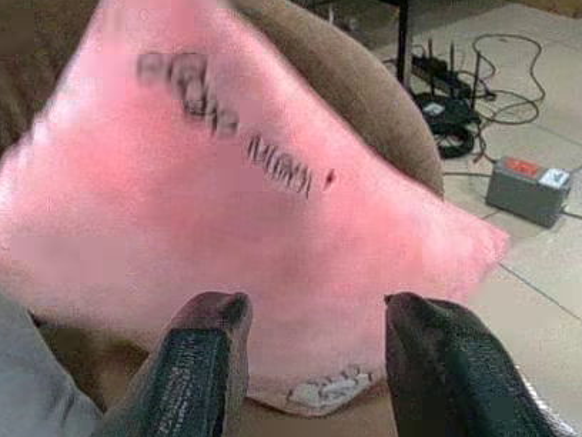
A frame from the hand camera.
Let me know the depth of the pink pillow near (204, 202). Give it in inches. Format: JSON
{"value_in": 14.4}
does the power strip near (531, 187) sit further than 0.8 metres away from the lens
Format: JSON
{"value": true}
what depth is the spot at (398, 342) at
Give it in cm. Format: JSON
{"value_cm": 9.5}
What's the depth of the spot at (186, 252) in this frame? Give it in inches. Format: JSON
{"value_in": 15.0}
